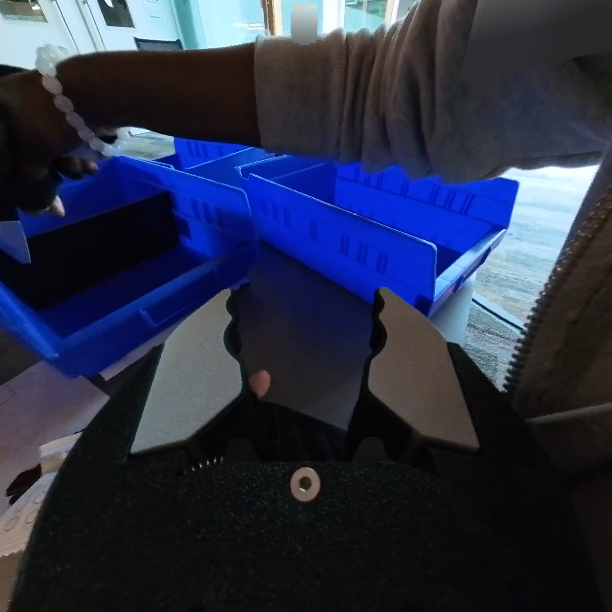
Measured point to point, the surface at (157, 118) and the surface at (381, 217) are 34.4 cm apart.
From the lens, the surface at (130, 366) is about 23.4 cm away.
From the viewpoint of this photo, the surface at (157, 118) is 20.7 cm away.
The surface at (478, 252) and the surface at (553, 77) sit about 15.9 cm from each other.
